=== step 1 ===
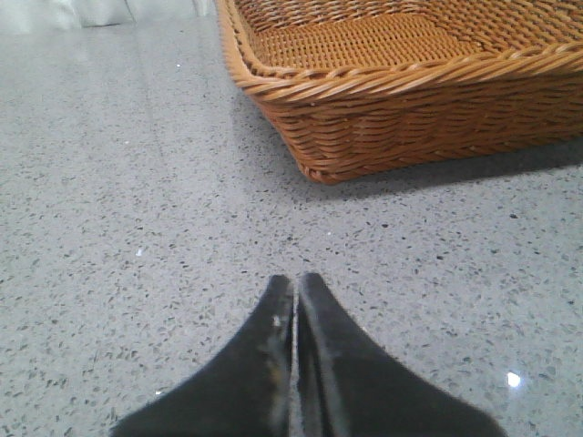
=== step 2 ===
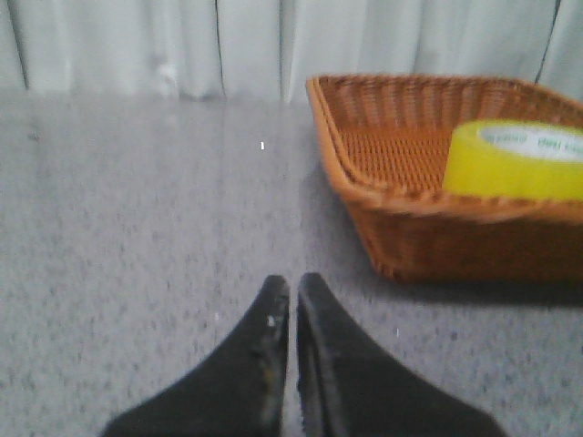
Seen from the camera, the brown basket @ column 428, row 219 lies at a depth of 206 millimetres.
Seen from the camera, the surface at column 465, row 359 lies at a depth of 204 millimetres.
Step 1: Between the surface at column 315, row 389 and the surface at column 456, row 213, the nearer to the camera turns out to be the surface at column 315, row 389.
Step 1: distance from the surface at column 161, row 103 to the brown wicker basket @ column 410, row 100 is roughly 222 millimetres
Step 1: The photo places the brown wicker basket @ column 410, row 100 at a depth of 193 millimetres.
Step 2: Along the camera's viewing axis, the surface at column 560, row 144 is 320 millimetres out.
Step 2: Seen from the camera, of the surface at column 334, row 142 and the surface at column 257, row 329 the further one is the surface at column 334, row 142.
